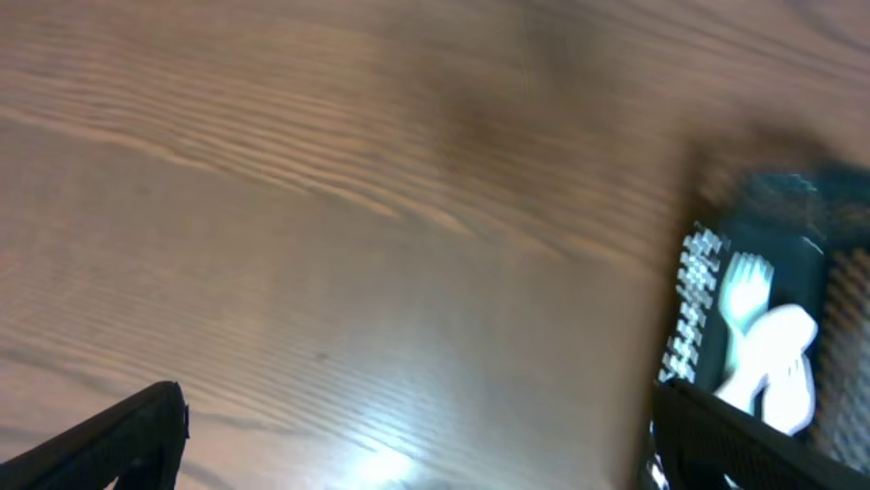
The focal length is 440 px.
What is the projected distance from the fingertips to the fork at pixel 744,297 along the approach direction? Something like 207 mm.
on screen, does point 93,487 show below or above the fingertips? In the picture, point 93,487 is below the fingertips.
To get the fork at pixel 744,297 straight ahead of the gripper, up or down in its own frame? You'd move down.
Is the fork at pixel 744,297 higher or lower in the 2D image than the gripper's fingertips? In the 2D image, the fork at pixel 744,297 appears higher than the gripper's fingertips.
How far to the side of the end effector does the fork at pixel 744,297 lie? That's 229 mm to the right.
